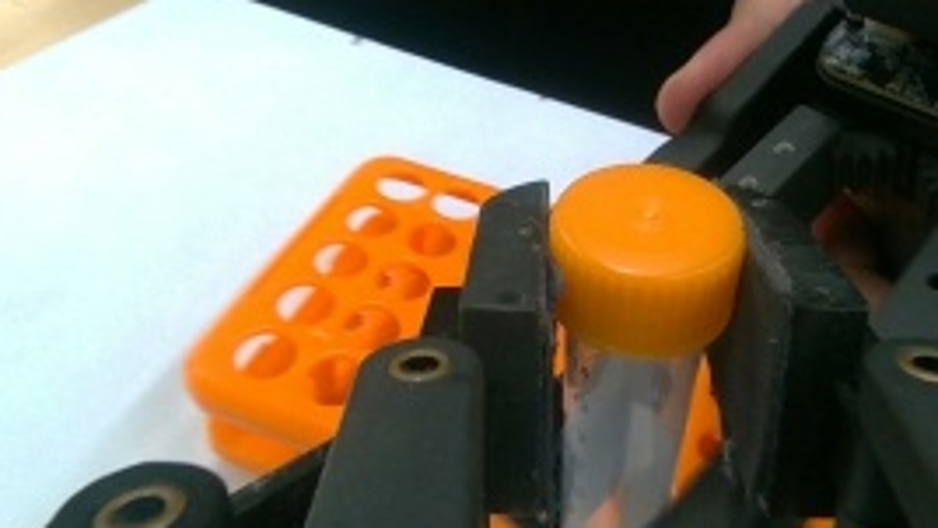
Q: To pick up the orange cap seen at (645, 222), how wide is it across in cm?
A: 2.2
